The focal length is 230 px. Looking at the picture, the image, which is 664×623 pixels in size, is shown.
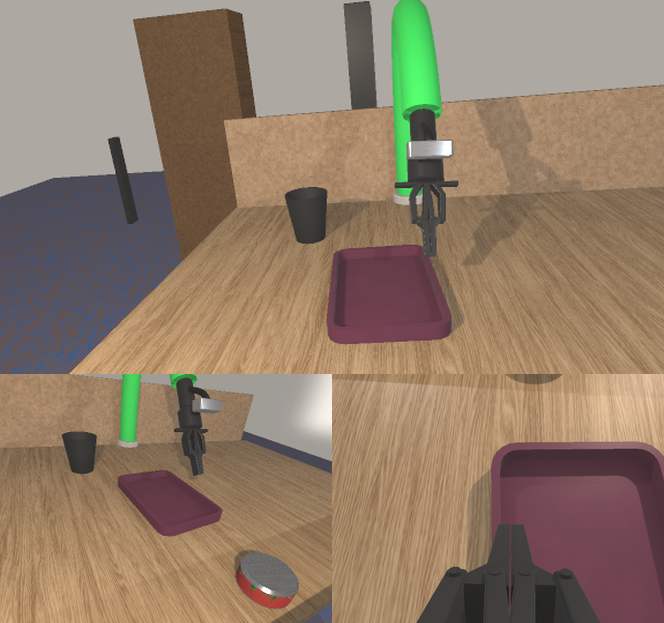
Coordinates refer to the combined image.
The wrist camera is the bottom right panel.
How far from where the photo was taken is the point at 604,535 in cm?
20.8

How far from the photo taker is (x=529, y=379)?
27.1 centimetres

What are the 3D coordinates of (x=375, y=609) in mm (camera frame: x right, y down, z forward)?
(-101, 91, 195)

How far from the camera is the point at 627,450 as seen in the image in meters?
0.219

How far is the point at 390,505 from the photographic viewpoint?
8.77 inches

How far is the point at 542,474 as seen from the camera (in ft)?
0.748

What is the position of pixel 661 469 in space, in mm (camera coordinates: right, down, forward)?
(155, -28, 208)

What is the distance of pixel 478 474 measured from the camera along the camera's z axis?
0.761 ft

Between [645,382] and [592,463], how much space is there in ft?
0.452

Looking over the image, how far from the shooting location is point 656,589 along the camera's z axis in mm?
192

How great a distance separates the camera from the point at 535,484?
225 mm

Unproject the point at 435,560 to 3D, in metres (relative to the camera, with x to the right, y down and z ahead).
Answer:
(-0.054, 0.055, 0.206)

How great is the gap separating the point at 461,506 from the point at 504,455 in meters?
0.063

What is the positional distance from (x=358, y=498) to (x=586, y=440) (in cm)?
23.8

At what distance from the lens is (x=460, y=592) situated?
78 mm

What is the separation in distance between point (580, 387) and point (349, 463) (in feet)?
0.873
